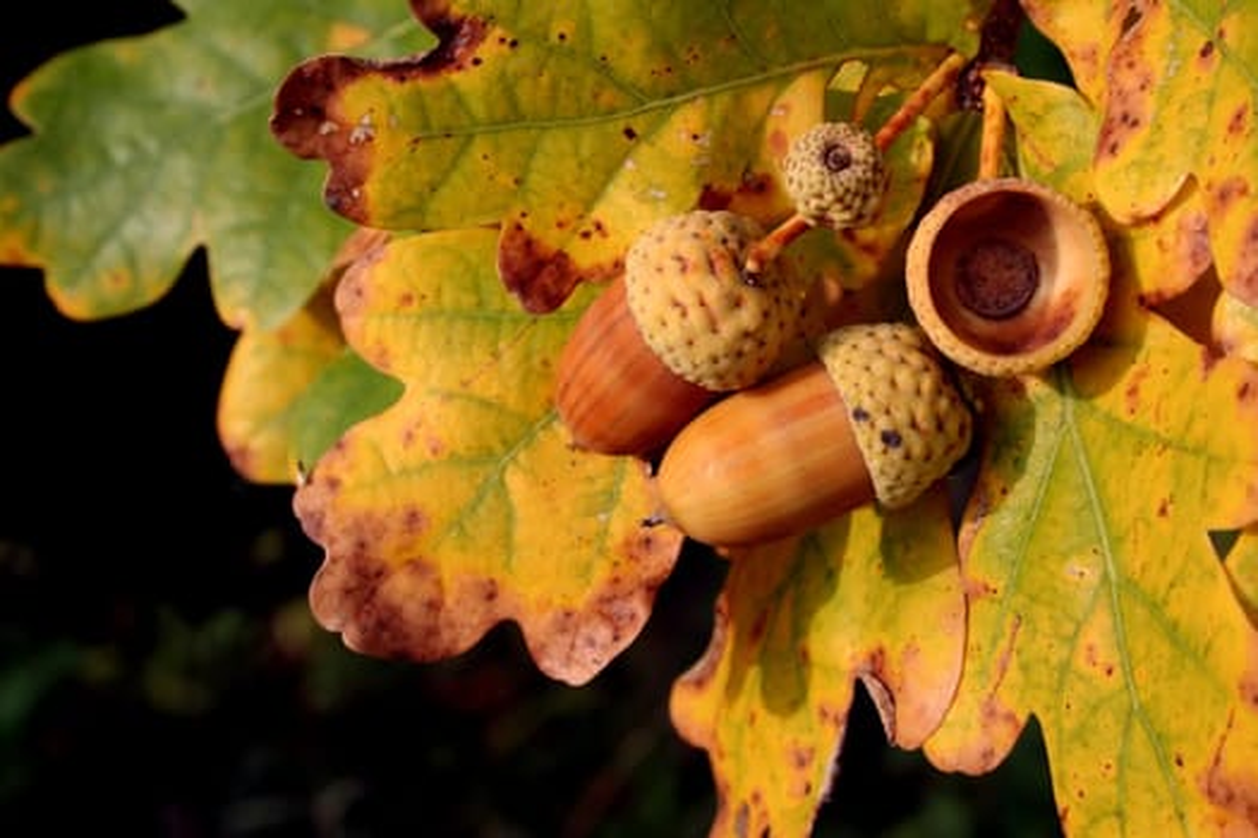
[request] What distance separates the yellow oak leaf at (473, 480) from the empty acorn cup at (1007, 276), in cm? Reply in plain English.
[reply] I'd say 5.3 cm.
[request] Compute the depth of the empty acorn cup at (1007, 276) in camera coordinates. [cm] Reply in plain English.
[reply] 21.4 cm, roughly.
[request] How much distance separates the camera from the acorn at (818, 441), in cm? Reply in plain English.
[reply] I'd estimate 21.4 cm.
